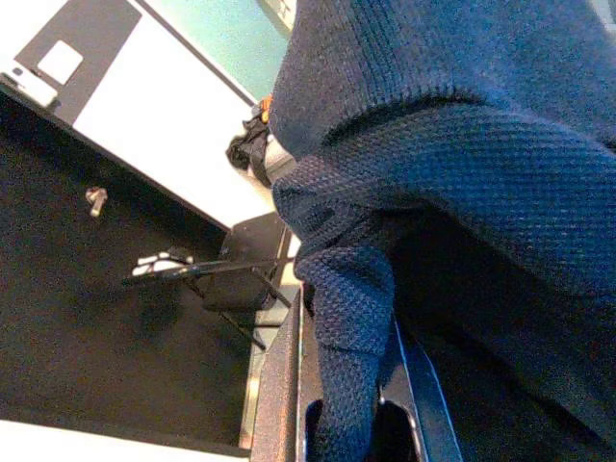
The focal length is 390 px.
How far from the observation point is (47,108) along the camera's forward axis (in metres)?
1.05

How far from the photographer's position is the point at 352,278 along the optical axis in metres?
0.07

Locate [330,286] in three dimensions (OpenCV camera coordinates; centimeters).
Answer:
(0.4, 1.0, 6.9)

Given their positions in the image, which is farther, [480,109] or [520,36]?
[520,36]

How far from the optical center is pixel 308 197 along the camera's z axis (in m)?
0.07

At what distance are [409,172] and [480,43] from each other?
3.7 cm

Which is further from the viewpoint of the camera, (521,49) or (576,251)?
(521,49)

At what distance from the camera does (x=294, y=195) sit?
75 millimetres

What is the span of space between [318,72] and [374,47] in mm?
12

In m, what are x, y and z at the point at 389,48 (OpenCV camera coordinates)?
(0.013, -0.029, 0.060)

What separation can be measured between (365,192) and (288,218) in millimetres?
21

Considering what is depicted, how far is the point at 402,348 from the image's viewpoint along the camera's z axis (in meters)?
0.07

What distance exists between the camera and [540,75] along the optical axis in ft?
0.28

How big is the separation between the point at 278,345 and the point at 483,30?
0.264 feet

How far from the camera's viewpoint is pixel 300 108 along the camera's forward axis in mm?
75

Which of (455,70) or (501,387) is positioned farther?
(501,387)

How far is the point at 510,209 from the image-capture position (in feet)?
0.21

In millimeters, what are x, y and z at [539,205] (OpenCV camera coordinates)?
(39, -4, 64)

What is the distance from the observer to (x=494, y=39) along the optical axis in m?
0.08

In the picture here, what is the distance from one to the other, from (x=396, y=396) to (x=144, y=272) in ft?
3.30

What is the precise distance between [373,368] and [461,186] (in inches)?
1.37
